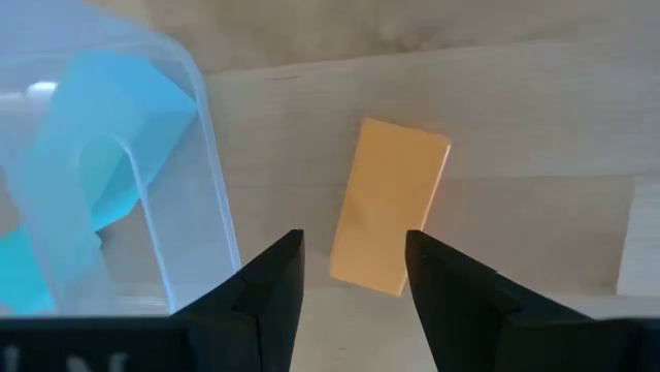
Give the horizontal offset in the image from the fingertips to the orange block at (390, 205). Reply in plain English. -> Measured left/right from the fingertips, the orange block at (390, 205) sits 0.012 metres to the right.
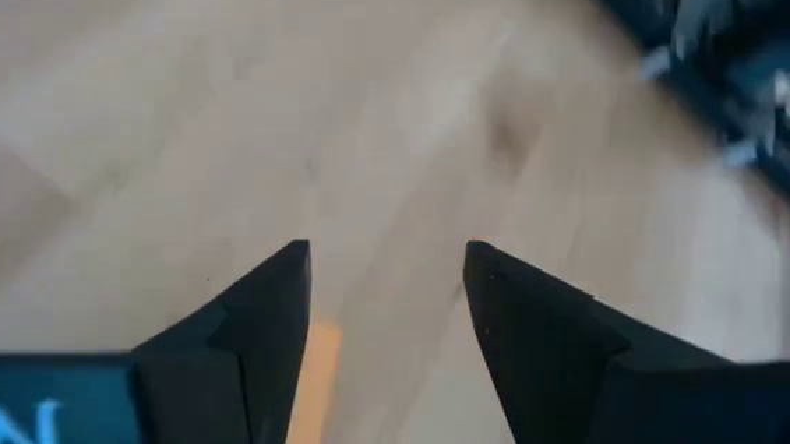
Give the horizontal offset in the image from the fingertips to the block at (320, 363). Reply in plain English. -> Measured left/right from the fingertips, the block at (320, 363) sits 0.018 metres to the left.
